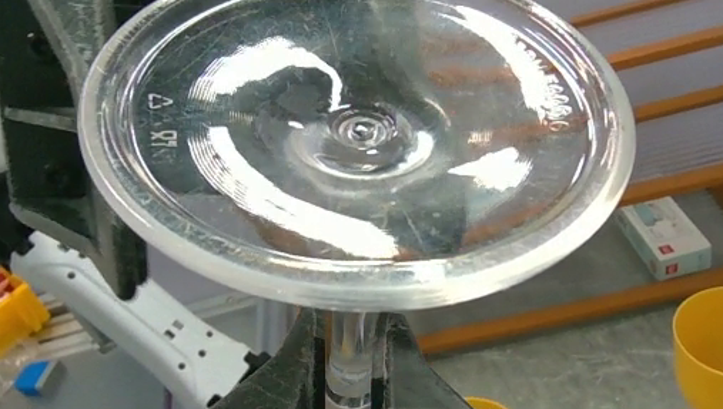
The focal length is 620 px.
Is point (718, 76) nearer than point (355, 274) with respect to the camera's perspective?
No

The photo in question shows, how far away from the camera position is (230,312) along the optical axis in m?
0.814

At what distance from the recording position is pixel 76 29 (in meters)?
0.124

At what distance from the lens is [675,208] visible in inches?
25.97

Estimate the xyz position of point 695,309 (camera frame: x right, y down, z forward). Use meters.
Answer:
(0.239, 0.075, 0.428)

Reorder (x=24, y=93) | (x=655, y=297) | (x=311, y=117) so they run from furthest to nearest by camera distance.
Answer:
1. (x=655, y=297)
2. (x=24, y=93)
3. (x=311, y=117)

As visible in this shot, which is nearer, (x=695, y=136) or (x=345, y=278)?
(x=345, y=278)

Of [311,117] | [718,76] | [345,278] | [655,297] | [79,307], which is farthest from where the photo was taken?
[718,76]

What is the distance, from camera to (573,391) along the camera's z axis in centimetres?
57.7

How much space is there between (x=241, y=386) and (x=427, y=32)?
0.063 meters

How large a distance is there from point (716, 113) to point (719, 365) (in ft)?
0.980

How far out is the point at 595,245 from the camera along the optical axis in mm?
707

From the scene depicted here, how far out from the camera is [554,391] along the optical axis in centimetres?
58.4

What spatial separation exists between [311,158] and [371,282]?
0.026 meters

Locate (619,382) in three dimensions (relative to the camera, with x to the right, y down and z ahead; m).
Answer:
(0.247, 0.170, 0.571)

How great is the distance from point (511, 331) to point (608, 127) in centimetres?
58.6

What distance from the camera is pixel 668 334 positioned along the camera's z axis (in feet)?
1.965

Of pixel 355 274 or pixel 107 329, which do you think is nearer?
pixel 355 274

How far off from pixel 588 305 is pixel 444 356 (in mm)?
161

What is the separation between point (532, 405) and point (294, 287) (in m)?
0.571

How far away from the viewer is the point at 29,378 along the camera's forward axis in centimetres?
80.1

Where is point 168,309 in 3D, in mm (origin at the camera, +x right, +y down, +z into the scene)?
(-155, 86, 501)

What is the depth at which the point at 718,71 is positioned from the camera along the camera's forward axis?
67.1cm
